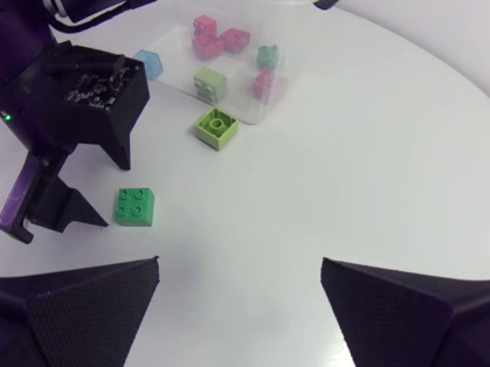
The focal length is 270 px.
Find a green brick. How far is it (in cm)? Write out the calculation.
Pixel: (133, 207)
Endpoints: (133, 188), (133, 226)
Span in the image = 226 − 188 = 38 px
Physical span ≈ 3.4 cm
Distance from the camera = focal length × physical span ÷ span in the image = 270 × 3.4 ÷ 38 = 24.2 cm
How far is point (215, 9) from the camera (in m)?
0.159
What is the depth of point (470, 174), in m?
0.278
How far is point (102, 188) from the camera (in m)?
0.252
